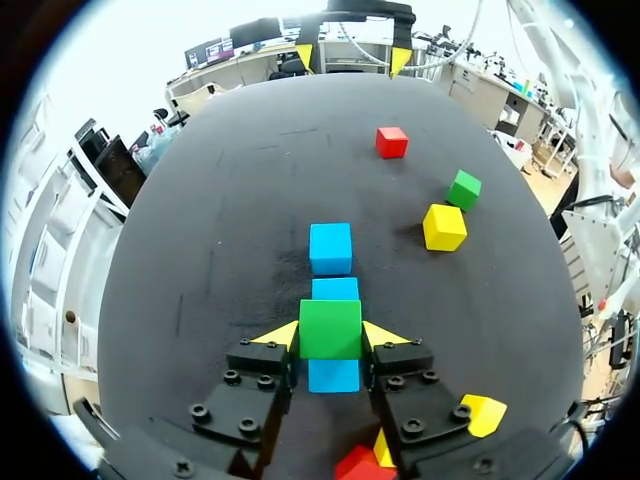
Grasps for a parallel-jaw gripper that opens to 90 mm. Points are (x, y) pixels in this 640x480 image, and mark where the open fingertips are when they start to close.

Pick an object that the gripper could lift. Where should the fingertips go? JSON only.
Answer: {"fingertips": [[358, 143], [420, 157]]}

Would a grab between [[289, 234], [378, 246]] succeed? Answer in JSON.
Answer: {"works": true}

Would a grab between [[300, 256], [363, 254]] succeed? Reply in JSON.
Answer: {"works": true}

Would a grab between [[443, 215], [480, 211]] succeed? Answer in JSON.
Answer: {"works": false, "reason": "finger_hits_object"}

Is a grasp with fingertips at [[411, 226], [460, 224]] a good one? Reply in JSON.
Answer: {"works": true}

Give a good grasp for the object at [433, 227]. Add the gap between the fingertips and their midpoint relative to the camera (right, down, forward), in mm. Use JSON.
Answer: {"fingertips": [[416, 199], [471, 267]], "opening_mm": 87, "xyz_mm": [109, -13, 180]}

